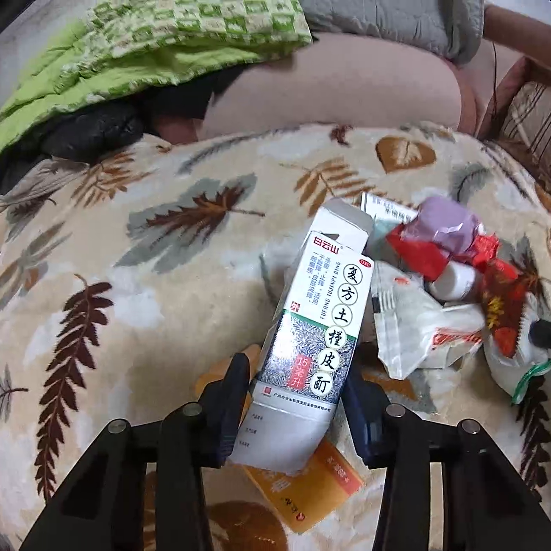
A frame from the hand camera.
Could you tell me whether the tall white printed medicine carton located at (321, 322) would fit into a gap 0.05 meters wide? Yes.
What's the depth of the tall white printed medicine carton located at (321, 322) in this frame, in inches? 4.3 inches.
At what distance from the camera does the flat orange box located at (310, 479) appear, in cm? 10.5 centimeters.
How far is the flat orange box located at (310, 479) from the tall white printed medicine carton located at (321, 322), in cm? 8.1 centimeters.
